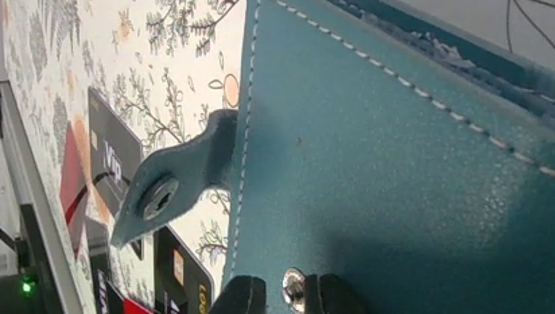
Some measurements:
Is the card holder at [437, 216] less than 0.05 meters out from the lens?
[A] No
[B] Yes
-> A
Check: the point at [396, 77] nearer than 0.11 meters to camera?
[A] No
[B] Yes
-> B
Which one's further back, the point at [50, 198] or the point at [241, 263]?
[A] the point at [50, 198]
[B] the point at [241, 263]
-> A
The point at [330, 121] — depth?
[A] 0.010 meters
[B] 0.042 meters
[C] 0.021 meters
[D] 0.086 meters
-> D
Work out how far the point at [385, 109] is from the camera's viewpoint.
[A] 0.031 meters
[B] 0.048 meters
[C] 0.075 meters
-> C
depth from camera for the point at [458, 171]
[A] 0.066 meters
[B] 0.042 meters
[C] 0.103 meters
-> A
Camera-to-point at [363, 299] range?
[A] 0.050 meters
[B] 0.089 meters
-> B
